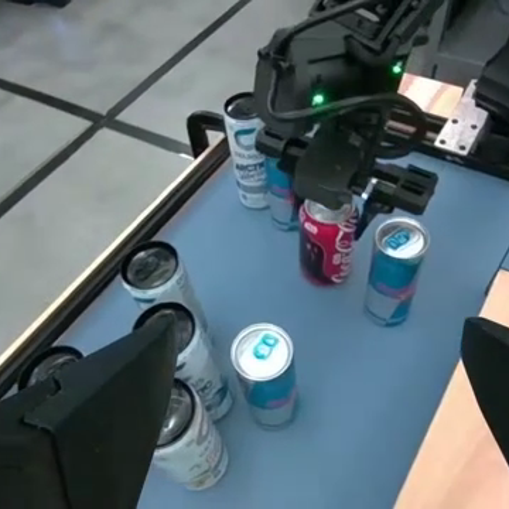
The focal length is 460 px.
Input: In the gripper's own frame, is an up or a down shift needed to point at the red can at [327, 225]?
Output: Down.
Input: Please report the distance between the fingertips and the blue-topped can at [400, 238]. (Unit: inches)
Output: About 13.9 in.
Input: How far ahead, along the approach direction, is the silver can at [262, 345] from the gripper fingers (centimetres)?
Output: About 23.8 cm.
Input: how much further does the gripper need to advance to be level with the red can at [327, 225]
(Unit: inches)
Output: About 14.3 in.
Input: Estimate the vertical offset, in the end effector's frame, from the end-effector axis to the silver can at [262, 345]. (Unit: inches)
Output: Down 5.7 in.
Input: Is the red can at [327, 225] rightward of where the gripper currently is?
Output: Yes.
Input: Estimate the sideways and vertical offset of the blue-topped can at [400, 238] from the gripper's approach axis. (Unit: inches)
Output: Right 4.3 in, down 3.1 in.
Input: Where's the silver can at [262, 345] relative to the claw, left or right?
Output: Left.
